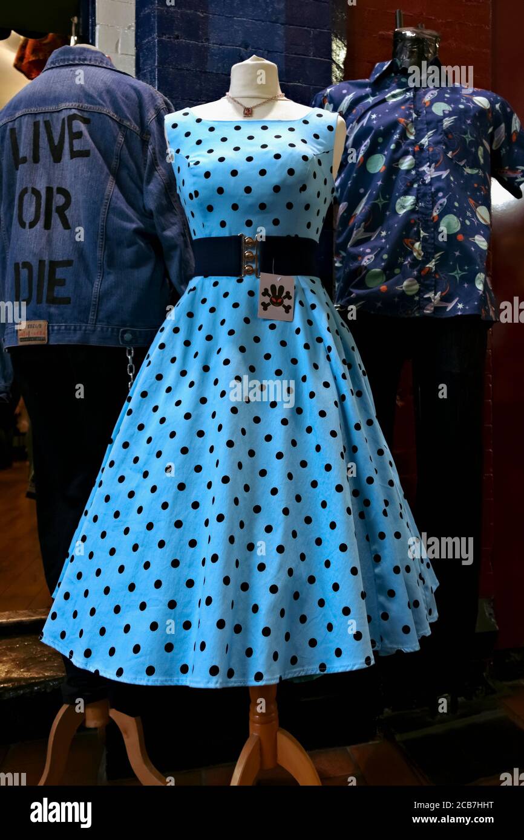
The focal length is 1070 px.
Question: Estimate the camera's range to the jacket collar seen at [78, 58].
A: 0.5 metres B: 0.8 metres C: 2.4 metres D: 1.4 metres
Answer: C

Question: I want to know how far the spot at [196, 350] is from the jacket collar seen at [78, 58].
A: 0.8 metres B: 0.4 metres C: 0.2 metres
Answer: A

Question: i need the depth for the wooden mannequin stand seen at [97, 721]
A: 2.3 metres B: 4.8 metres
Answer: A

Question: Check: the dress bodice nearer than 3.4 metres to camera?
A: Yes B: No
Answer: A

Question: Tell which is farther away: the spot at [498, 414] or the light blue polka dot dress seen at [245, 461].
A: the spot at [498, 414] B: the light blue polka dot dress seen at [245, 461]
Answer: A

